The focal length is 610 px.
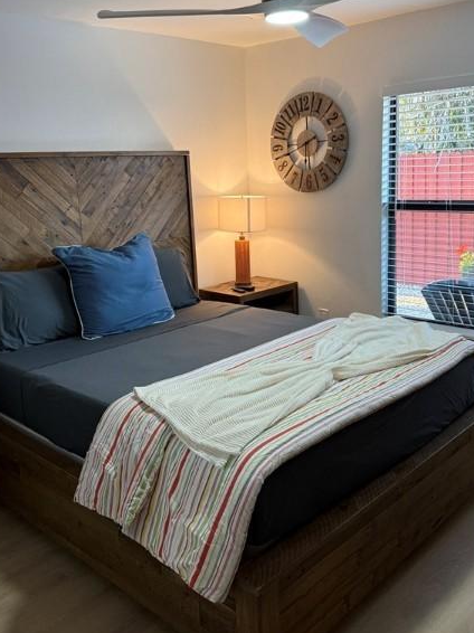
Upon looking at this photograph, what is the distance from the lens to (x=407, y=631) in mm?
2096

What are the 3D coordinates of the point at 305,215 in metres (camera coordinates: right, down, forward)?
(0.50, -0.74, 4.38)

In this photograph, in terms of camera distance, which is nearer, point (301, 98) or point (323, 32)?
point (323, 32)

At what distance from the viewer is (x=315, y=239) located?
14.3 ft

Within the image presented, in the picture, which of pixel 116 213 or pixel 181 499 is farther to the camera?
pixel 116 213

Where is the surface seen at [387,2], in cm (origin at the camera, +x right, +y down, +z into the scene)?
(84, -176, 327)

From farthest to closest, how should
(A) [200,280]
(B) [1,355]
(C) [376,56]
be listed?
(A) [200,280] → (C) [376,56] → (B) [1,355]

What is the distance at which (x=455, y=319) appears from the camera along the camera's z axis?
12.5ft

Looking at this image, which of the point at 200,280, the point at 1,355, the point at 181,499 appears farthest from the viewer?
the point at 200,280

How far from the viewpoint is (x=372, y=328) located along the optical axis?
2.91 m

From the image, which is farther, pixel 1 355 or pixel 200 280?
pixel 200 280

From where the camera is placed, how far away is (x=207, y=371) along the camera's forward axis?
8.05ft

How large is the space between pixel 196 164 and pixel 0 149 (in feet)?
4.76

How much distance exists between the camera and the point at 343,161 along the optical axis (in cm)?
404

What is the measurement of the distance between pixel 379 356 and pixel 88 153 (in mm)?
2148

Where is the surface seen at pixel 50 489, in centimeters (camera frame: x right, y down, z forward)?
(-76, 70, 255)

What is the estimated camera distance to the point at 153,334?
314cm

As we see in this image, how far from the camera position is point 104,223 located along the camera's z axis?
3.73m

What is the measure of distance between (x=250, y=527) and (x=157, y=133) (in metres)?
2.95

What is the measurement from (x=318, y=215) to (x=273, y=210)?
1.42 feet

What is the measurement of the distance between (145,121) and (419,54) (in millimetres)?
1776

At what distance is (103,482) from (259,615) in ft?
2.31

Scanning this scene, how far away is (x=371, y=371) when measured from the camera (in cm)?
240
